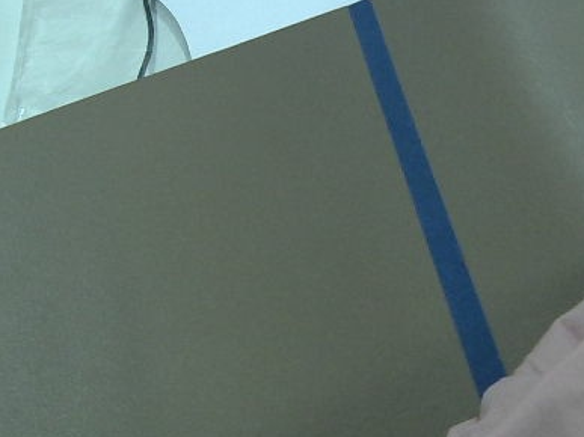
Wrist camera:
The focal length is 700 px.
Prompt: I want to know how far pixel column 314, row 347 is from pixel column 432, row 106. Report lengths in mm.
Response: Somewhere around 102 mm.

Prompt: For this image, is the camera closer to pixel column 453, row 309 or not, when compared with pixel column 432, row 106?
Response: Yes

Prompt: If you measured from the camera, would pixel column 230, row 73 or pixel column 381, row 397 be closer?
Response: The closer one is pixel column 381, row 397.

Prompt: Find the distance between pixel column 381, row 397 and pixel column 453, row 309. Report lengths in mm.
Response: It's about 36 mm.

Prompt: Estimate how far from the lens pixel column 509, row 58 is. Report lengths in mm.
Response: That's 263 mm.

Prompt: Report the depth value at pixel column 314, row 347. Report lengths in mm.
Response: Somewhere near 235 mm.

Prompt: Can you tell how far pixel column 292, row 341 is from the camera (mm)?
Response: Pixel column 292, row 341 sits about 238 mm away.

